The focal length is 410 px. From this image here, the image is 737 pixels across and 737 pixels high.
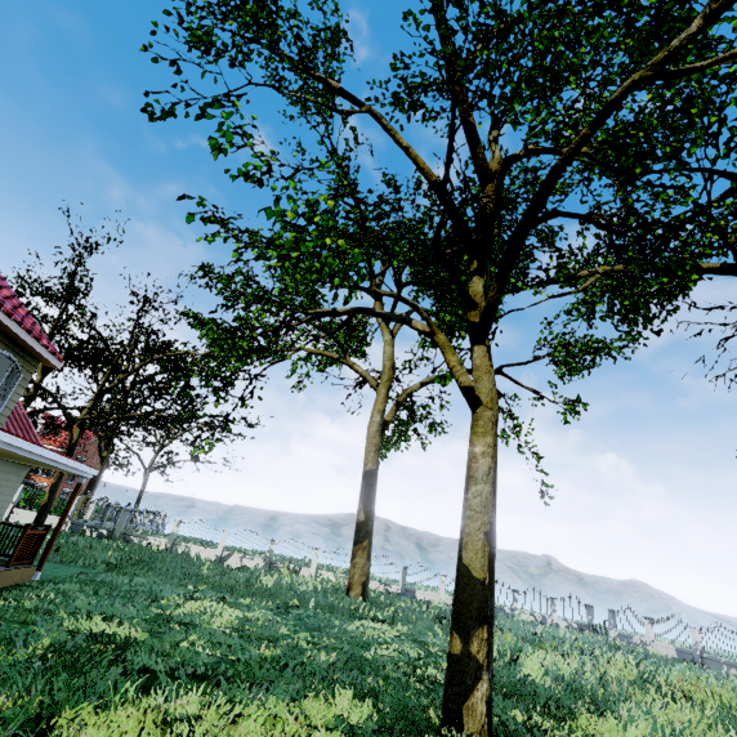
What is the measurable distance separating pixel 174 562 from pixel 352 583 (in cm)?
885

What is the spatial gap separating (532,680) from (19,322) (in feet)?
57.9

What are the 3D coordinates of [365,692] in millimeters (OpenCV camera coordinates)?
(-43, 6117, 7922)

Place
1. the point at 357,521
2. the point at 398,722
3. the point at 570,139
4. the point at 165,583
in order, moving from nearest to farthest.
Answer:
the point at 398,722, the point at 570,139, the point at 165,583, the point at 357,521

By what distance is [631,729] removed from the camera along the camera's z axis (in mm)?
7918

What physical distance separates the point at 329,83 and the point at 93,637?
1441cm

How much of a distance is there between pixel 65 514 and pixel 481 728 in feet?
40.9

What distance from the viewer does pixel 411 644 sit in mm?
13498

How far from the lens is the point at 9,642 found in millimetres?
6803

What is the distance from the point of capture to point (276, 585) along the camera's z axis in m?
18.5

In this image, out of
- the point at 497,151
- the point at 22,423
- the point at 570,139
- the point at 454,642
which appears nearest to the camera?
the point at 454,642

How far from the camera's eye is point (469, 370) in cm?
2736

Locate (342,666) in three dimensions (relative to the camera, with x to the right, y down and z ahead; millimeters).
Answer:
(-553, 6459, 9085)

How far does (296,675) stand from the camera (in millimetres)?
8090

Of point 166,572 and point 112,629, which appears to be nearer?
point 112,629

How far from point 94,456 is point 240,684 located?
47.7 m

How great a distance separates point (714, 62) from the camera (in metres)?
6.58

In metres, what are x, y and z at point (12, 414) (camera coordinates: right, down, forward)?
(-14.17, 1.80, 16.69)

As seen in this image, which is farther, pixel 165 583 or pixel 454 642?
pixel 165 583

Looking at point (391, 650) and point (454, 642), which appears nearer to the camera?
point (454, 642)

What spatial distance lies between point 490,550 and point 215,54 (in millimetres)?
12631

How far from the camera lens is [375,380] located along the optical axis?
86.2 ft

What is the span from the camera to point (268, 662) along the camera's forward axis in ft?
26.3
